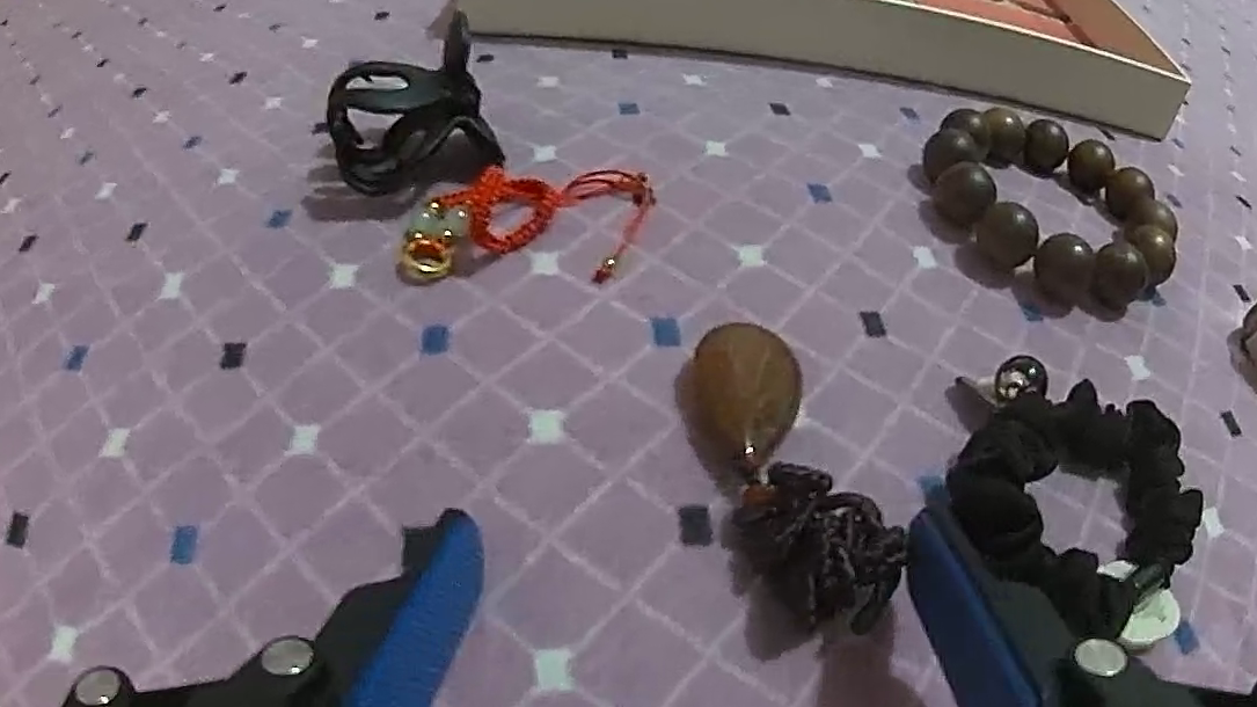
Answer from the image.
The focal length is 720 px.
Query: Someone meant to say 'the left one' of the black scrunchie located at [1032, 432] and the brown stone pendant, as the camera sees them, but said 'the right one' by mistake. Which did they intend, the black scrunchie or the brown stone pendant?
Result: The brown stone pendant
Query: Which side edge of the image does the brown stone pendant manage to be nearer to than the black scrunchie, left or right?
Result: Left
